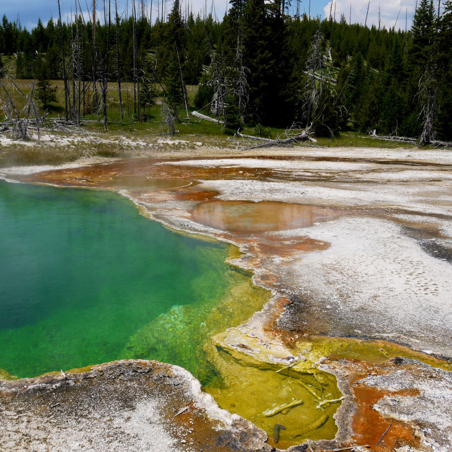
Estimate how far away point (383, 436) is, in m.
3.74
